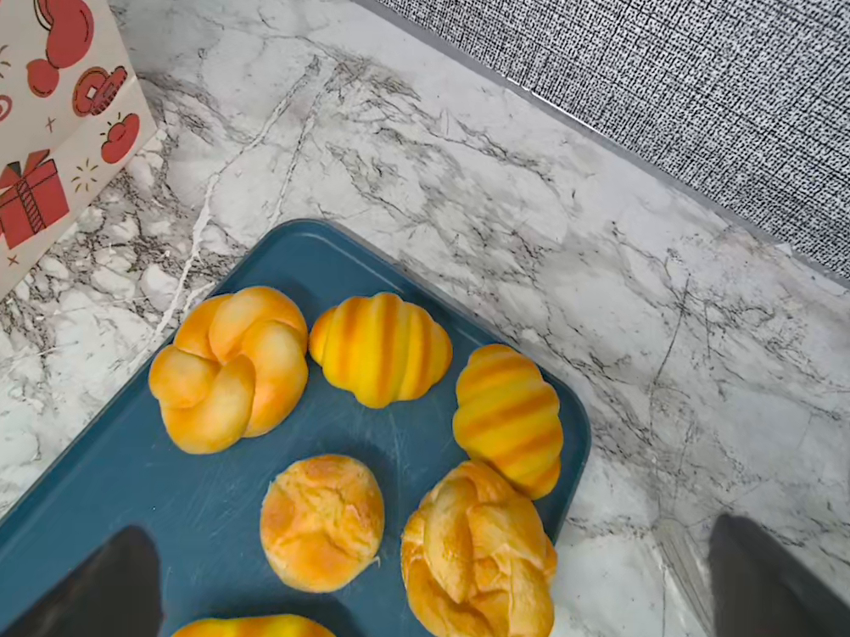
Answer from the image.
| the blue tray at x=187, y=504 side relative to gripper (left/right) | left |
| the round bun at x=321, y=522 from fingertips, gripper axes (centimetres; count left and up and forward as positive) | 6.2, -17.6, 14.7 |
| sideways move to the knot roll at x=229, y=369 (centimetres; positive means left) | 12.6 |
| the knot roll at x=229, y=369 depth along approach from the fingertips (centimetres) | 21.2 |
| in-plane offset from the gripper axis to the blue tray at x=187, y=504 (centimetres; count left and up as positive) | 14.7, -19.1 |
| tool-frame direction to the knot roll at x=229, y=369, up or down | down |
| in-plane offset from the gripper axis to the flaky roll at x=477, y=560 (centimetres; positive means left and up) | -2.2, -19.3 |
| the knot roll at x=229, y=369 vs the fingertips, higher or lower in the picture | higher |
